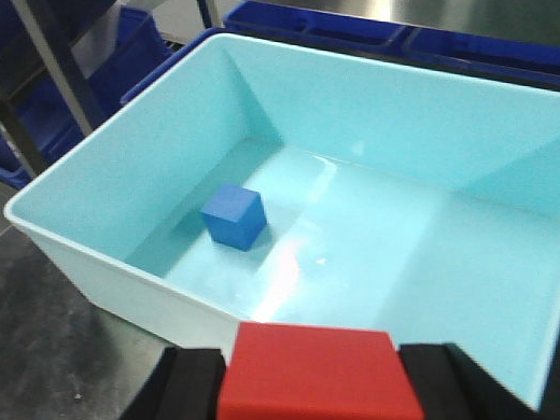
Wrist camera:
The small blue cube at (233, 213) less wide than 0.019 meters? No.
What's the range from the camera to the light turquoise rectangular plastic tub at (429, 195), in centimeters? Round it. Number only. 43
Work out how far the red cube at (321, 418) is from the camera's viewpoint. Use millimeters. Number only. 87
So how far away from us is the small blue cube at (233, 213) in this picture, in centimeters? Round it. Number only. 40
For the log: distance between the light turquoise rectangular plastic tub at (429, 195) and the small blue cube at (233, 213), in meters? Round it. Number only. 0.16
